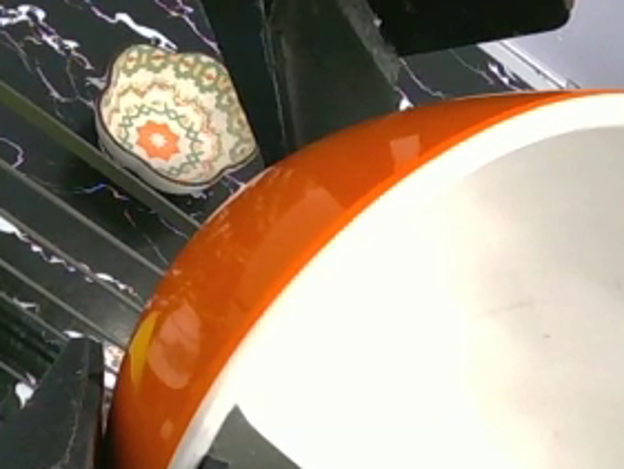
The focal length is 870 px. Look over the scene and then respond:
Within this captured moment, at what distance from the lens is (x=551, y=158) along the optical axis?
5.26 inches

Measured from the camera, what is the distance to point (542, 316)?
0.163m

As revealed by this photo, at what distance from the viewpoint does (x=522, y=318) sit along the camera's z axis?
16.4cm

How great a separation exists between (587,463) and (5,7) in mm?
463

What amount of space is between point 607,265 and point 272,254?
0.250 feet

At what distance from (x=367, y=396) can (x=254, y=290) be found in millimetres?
74

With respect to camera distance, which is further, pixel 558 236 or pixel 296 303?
pixel 558 236

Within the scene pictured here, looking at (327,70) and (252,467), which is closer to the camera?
(252,467)

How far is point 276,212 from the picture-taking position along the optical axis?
0.105 m

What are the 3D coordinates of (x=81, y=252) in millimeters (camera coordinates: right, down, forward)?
(-128, 10, 469)

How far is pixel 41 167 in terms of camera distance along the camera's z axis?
1.578 feet

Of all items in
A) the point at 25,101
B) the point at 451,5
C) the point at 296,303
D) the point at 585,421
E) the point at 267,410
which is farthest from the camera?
the point at 25,101

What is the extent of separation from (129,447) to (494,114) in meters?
0.057

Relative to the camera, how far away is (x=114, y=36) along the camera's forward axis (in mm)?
552

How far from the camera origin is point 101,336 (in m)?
0.452

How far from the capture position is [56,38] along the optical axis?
1.733 feet

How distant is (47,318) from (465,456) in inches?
12.49

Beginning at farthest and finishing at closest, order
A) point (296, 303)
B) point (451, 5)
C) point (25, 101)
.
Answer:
point (25, 101), point (451, 5), point (296, 303)

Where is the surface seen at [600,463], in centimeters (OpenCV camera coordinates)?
(5.2, 4.2, 16.8)

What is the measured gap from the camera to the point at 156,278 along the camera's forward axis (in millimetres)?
485

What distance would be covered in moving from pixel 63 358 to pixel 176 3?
49.6 cm

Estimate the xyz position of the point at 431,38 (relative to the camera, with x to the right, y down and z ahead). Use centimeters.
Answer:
(2.7, -4.5, 20.7)
